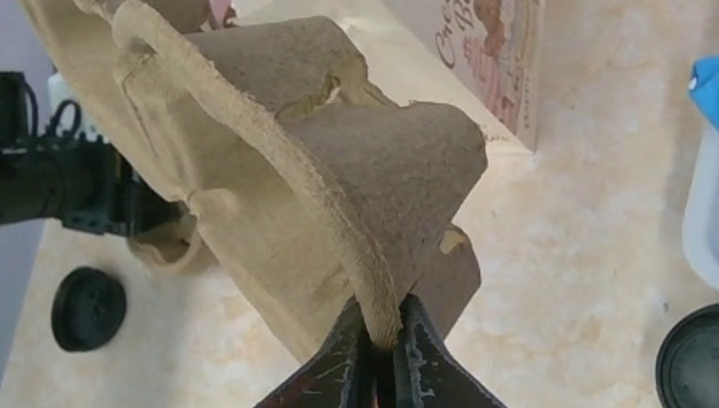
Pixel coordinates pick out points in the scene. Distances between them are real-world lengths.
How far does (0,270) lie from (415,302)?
90.3 cm

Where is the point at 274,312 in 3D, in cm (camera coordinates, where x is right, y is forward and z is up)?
(-2.3, 19.4, -3.0)

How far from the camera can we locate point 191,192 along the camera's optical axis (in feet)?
0.652

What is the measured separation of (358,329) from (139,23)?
0.075m

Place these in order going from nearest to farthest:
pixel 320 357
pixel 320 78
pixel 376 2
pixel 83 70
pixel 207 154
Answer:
1. pixel 320 357
2. pixel 320 78
3. pixel 207 154
4. pixel 83 70
5. pixel 376 2

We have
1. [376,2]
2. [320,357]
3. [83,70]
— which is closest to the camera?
[320,357]

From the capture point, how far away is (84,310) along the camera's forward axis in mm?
788

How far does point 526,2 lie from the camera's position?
549 mm

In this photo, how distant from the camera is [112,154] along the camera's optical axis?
616 mm

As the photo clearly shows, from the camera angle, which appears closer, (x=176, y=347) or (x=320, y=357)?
(x=320, y=357)

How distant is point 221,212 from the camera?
20.0 cm

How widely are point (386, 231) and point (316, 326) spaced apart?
0.234ft

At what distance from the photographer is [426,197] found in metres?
0.124

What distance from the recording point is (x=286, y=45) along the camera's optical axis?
14.4cm

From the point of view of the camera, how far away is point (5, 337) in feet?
3.014

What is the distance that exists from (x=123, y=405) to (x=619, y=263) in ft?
1.722

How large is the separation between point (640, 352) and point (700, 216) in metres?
0.139

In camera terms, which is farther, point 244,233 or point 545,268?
point 545,268

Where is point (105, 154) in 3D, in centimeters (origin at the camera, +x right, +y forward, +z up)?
(-21.8, 61.6, 4.3)

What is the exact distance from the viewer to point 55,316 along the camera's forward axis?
789mm

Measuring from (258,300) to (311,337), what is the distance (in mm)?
27

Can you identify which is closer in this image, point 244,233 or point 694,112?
point 244,233

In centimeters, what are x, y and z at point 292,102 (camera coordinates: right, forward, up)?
(-1.3, 13.6, 2.0)
